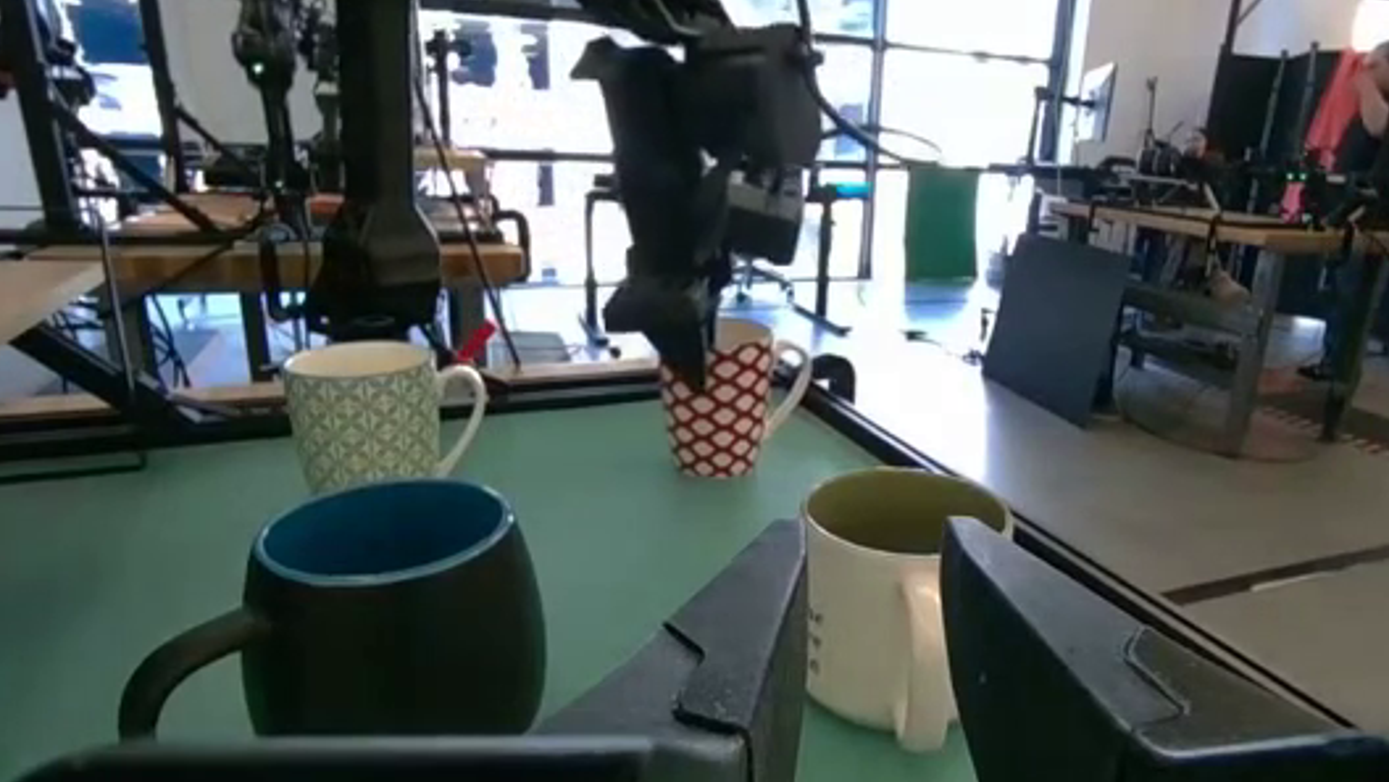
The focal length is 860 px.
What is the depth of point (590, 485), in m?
0.60
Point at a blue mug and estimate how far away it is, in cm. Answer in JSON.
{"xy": [385, 630], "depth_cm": 25.3}
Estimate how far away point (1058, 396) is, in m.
3.26
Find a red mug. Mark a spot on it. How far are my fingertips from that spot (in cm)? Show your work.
Where the fingertips would meet: pixel (893, 572), depth ≈ 10.9 cm
Red mug: pixel (719, 419), depth ≈ 61.1 cm
Ahead = object depth − fingertip depth = 61.1 − 10.9 = 50.2 cm
Right of the fingertips ≈ -7.6 cm
Down from the fingertips ≈ -2.4 cm
Distance = √(ahead² + right² + down²) = √(50.2² + (-7.6)² + (-2.4)²) = 50.8 cm
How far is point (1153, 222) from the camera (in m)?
2.98
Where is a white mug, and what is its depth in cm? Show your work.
Position in the image: (877, 514)
Opposite edges: (848, 718), (920, 473)
Apparent size = √((920 − 848)² + (718 − 473)²) = 255 px
True size ≈ 12.0 cm
Depth = focal length × true size ÷ apparent size = 860 × 12.0 ÷ 255 = 40.5 cm
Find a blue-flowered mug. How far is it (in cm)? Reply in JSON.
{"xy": [361, 385], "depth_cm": 45.3}
